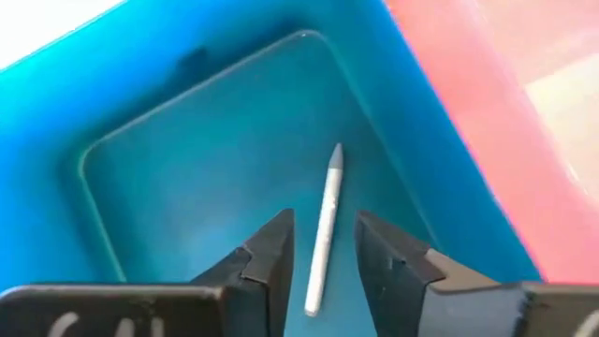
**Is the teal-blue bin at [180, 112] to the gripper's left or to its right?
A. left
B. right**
A

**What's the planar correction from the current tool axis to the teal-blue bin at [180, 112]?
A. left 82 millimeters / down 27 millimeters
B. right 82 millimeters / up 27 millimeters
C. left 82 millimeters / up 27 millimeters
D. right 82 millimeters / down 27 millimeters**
C

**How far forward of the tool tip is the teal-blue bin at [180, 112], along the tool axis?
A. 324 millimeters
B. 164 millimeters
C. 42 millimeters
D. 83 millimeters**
D

